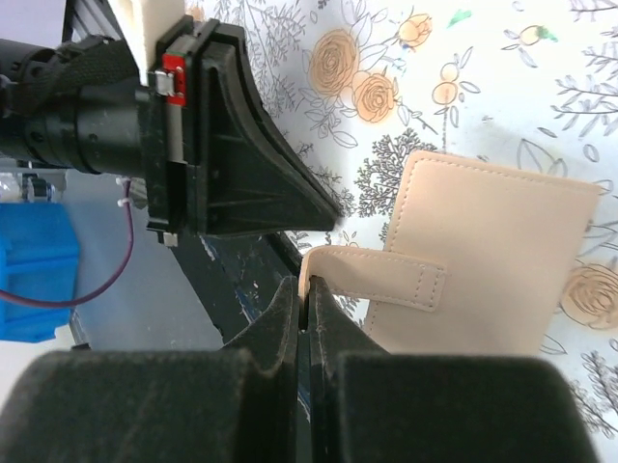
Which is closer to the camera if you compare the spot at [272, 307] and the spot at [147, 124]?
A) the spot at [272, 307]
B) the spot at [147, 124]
A
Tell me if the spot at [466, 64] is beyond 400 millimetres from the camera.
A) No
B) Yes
A
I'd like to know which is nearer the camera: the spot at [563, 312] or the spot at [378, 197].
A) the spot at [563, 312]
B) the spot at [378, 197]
A
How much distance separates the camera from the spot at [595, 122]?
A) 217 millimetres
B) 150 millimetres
B
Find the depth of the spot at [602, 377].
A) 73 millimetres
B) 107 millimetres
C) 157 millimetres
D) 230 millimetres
C
